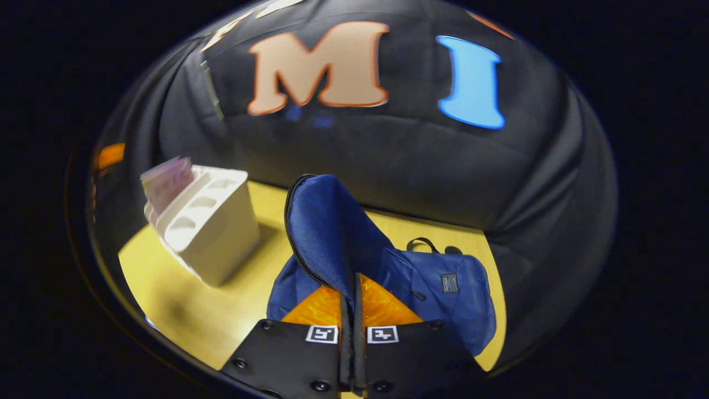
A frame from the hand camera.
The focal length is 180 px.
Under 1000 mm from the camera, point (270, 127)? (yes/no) Yes
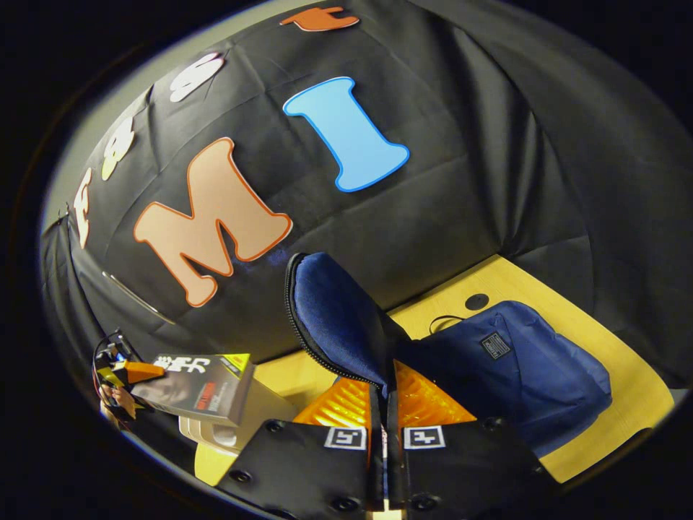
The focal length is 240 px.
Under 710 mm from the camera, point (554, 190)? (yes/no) Yes
